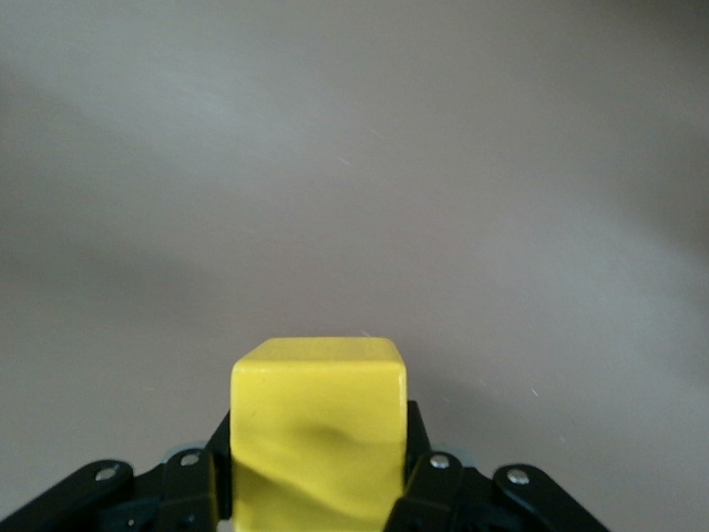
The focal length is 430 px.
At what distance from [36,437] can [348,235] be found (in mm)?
312

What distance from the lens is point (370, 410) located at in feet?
0.390

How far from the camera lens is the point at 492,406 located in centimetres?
36.9

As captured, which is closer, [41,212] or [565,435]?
[41,212]

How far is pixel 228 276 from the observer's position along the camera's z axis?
35.1 centimetres

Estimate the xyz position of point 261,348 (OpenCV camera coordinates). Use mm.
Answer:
(-32, 27, 144)

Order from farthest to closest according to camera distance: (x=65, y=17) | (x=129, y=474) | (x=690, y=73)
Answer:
(x=690, y=73) → (x=65, y=17) → (x=129, y=474)

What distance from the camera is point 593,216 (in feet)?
1.177

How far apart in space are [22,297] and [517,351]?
41.4 centimetres

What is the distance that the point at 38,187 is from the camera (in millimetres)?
340

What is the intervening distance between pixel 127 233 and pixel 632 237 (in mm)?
420

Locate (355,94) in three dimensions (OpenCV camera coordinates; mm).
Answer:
(-2, -139, 343)

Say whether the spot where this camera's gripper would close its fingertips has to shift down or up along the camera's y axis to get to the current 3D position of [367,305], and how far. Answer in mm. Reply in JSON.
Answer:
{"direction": "up", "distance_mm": 28}

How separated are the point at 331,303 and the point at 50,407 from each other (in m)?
0.251

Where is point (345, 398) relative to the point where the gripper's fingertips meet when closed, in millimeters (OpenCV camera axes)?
(7, -23, -45)

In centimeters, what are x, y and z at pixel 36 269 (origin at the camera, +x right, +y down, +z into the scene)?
(-26.1, 0.2, 34.5)

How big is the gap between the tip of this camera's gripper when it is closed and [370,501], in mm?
48

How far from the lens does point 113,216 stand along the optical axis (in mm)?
344

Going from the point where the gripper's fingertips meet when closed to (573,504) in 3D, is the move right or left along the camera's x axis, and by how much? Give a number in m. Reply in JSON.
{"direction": "right", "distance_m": 0.060}

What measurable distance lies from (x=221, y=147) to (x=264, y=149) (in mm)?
34

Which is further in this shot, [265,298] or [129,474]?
[265,298]

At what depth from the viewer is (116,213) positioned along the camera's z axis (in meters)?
0.344

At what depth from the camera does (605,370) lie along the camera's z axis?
0.370m

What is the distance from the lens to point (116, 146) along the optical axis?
0.339 metres

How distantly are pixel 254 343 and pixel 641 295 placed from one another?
333 millimetres

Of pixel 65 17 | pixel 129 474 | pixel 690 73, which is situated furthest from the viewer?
pixel 690 73

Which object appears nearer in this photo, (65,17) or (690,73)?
(65,17)
